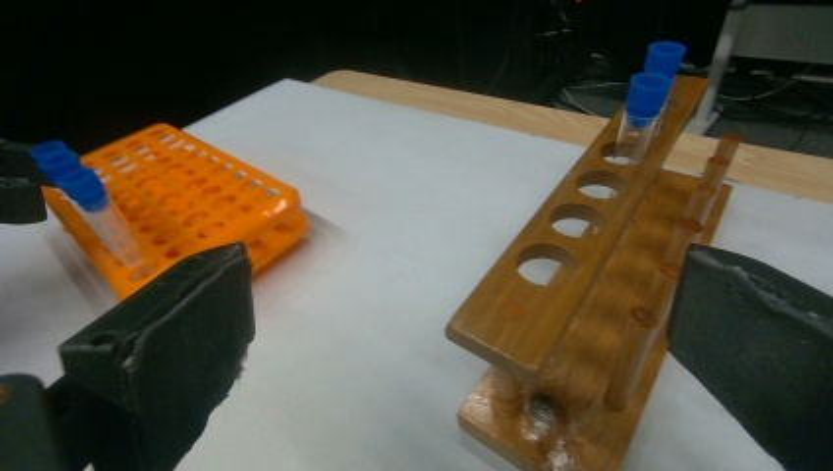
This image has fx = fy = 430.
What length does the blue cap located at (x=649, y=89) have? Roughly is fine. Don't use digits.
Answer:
twenty millimetres
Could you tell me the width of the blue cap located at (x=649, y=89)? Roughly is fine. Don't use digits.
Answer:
fourteen millimetres
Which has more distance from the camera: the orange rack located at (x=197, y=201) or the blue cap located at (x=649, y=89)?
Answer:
the orange rack
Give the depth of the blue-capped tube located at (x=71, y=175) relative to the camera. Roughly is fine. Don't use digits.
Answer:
two hundred thirteen millimetres
